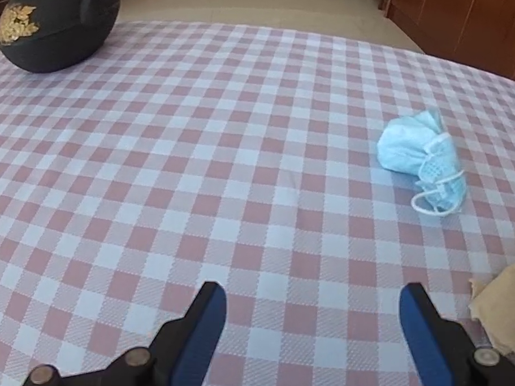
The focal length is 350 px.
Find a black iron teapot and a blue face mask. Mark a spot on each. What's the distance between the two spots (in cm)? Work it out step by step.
Black iron teapot: at (59, 17), depth: about 22.2 cm
Blue face mask: at (414, 145), depth: about 20.3 cm
Gap in the image plane: about 32.3 cm
Depth gap = 22.2 - 20.3 = 1.9 cm
Distance = sqrt(gap in the image plane^2 + depth gap^2) = sqrt(32.3^2 + 1.9^2) = 32.4 cm
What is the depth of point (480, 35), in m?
1.158
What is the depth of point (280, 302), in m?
0.155
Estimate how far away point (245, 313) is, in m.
0.149
